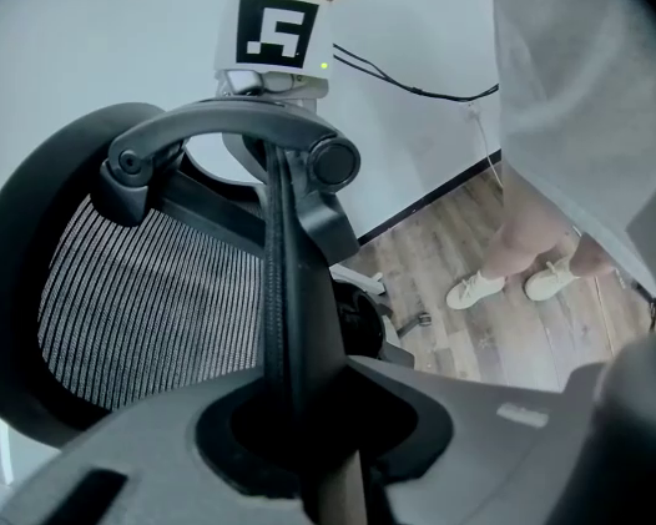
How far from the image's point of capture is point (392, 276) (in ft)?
3.621

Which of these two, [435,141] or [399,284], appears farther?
[399,284]

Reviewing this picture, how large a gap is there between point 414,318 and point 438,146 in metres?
0.841

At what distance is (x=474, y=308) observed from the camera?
74.2 centimetres

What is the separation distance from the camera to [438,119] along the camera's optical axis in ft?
2.051

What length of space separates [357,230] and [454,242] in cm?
55.0

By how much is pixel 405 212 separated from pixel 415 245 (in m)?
0.201

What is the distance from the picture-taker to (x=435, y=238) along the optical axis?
0.972 metres

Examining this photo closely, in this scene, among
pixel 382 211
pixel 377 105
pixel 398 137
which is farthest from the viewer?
pixel 382 211

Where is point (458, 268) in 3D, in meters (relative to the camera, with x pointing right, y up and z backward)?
(0.646, -0.026, -0.848)

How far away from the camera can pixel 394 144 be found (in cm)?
72.7

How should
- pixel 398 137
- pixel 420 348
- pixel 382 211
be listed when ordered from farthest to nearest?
pixel 382 211
pixel 420 348
pixel 398 137

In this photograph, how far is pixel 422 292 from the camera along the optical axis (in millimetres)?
946

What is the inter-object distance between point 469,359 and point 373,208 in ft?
2.902

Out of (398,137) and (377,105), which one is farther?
(398,137)

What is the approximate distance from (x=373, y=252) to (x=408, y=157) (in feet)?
2.068

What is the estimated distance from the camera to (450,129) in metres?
0.658

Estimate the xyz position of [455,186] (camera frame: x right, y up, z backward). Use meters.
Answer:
(0.725, 0.430, -0.935)

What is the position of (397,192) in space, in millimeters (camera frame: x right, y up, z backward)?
(366, 367, -945)

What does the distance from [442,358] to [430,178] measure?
0.883 metres

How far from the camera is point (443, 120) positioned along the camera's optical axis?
0.627 meters

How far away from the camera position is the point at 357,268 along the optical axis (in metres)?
1.319

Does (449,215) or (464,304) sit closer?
(464,304)
